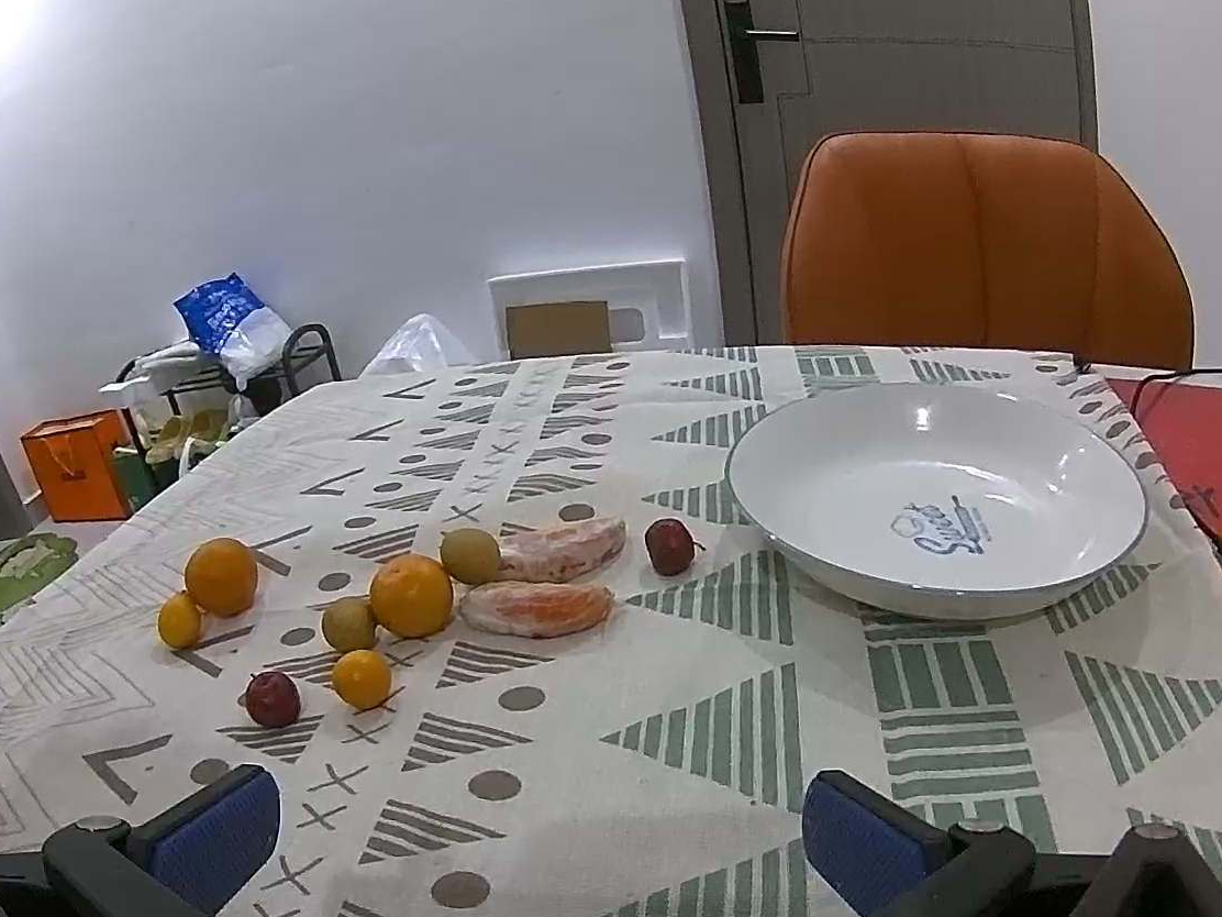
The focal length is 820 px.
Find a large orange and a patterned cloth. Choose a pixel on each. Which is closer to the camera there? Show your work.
Large orange: pixel (412, 588), depth ≈ 36.7 cm
Patterned cloth: pixel (577, 816), depth ≈ 27.2 cm
Depths: 27.2 < 36.7
Closer: patterned cloth
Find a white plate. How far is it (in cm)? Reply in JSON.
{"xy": [950, 504], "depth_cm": 38.4}
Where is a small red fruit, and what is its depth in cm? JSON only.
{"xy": [271, 697], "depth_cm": 33.5}
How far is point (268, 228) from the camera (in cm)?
193.2
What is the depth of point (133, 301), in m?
2.158
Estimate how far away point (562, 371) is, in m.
0.645
